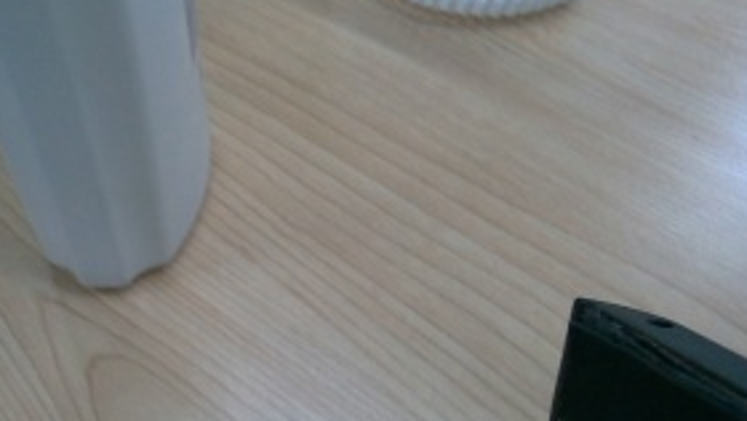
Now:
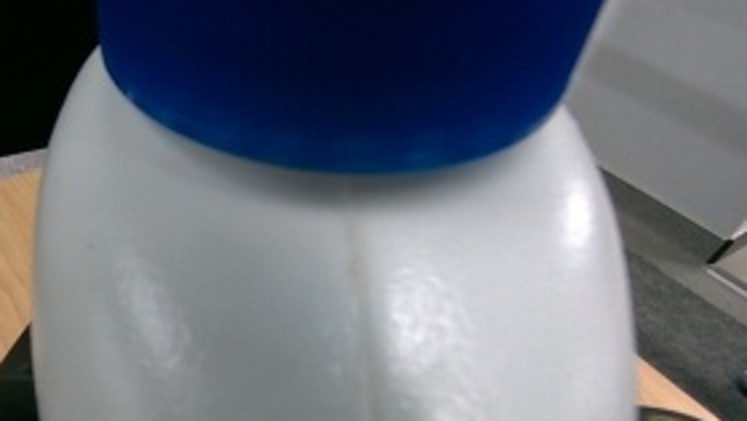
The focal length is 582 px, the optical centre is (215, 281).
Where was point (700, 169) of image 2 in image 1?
out of view
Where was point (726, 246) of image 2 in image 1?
out of view
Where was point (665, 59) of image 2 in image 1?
out of view
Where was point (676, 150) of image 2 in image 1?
out of view
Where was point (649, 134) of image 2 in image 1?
out of view
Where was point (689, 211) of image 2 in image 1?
out of view
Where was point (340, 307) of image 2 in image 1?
out of view
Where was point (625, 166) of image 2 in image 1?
out of view
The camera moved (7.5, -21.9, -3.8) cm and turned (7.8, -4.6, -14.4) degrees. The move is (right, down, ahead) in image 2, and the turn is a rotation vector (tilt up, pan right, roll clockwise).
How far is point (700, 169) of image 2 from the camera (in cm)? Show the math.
Match in image 1: out of view, so can't triangulate
Depth: about 135.1 cm
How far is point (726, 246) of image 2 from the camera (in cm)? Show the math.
Match in image 1: out of view, so can't triangulate
Depth: about 138.6 cm
